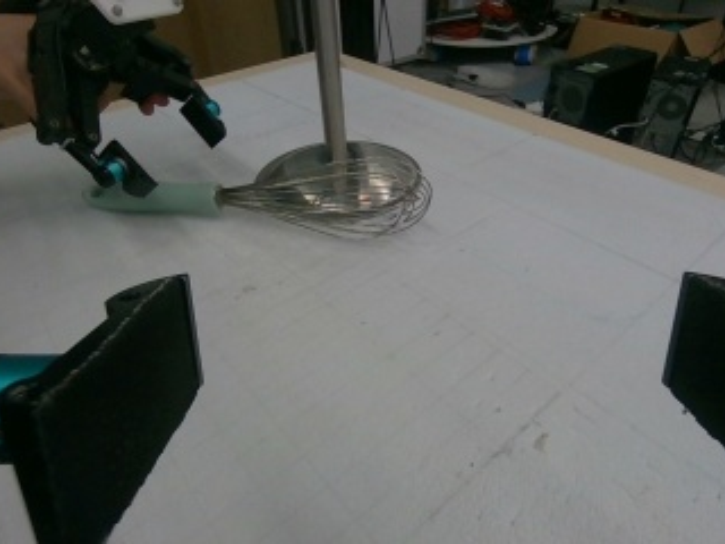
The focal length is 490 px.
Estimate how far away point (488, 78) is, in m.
2.62
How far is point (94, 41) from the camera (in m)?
0.32
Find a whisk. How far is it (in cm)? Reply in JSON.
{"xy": [356, 198], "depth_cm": 40.2}
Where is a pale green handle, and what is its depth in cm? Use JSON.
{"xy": [175, 198], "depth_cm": 39.0}
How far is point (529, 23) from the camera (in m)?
2.79
